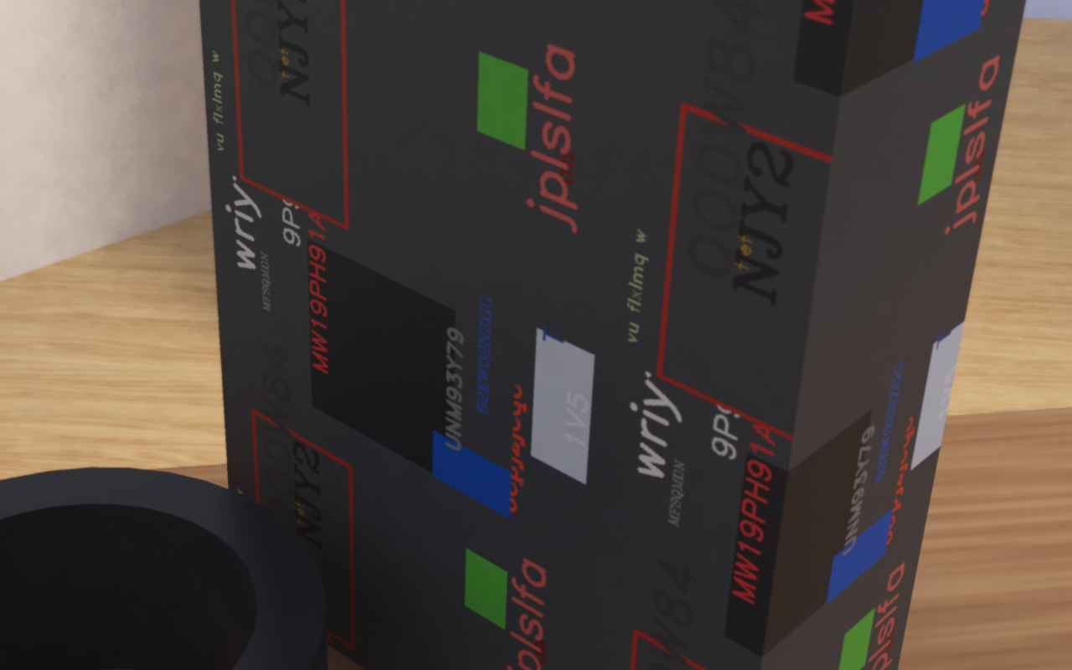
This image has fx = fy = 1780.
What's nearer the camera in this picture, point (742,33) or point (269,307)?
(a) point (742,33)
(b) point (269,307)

(a)

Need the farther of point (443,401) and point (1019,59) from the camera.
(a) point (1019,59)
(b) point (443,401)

(a)

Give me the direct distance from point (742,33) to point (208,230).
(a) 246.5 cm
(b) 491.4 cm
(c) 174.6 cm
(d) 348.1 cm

(d)

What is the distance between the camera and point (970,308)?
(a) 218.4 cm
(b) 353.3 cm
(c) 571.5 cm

(b)

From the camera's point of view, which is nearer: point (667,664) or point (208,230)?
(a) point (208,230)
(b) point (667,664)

(b)

